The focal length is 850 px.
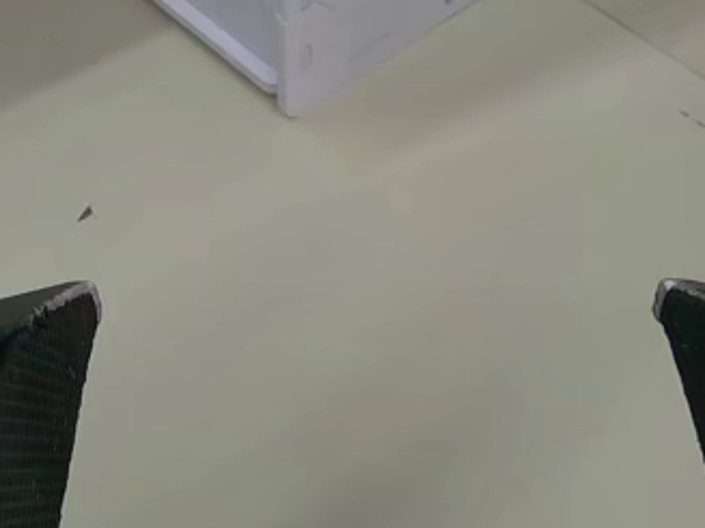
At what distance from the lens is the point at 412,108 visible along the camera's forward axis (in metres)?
0.317

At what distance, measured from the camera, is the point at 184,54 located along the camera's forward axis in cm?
32.8

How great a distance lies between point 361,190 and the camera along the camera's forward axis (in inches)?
11.53

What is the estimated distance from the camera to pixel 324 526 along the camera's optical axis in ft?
0.739

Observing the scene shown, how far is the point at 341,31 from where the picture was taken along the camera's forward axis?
0.296 meters

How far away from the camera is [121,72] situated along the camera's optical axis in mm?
320

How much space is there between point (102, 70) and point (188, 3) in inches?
1.68

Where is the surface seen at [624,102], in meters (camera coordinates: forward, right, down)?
(0.324, 0.102, -0.061)

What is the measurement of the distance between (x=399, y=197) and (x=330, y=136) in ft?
0.118

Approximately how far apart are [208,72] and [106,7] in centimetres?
5.8

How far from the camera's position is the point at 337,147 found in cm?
30.4

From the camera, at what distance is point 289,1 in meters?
0.266

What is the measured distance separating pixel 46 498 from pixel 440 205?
0.221 m

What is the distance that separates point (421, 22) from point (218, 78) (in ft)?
0.268

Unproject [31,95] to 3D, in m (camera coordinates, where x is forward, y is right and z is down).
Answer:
(0.310, -0.120, -0.063)

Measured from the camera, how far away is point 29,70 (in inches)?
12.49

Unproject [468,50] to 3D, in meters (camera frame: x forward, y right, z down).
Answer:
(0.337, 0.046, -0.085)

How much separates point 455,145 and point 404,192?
0.030 m
